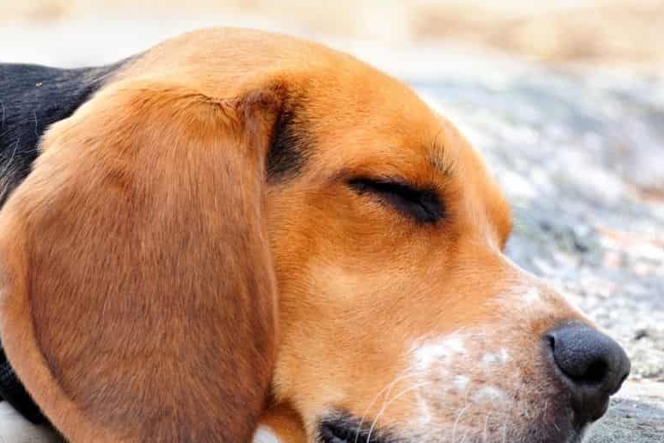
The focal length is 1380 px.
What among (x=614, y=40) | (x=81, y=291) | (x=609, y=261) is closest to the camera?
(x=81, y=291)

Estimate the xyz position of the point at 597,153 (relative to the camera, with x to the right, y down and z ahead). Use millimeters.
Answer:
(1077, -275, 5608)

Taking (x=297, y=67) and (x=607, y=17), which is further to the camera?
(x=607, y=17)

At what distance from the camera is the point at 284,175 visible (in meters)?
2.79

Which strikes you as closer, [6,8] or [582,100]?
[582,100]

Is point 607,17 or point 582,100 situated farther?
point 607,17

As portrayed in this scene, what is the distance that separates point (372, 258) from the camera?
2777 mm

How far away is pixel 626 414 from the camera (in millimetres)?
3070

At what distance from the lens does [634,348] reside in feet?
11.8

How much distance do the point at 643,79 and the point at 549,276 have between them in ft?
11.4

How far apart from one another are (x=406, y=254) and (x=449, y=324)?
0.18 metres

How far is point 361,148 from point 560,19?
674cm

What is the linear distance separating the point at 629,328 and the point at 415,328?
1.22 metres

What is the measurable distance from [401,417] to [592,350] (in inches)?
15.2

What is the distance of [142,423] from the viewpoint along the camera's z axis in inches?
99.1

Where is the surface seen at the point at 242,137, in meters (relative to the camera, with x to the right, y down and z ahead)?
(-0.18, -0.17, 2.71)

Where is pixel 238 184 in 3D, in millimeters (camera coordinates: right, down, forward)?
(-181, -71, 2645)

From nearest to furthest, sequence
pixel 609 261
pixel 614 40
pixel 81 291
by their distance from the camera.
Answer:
pixel 81 291 → pixel 609 261 → pixel 614 40

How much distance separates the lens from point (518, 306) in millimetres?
2732

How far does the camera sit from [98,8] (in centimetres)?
913

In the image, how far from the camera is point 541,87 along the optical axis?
244 inches

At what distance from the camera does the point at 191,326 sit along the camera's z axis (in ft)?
8.43

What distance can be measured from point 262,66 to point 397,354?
2.21ft
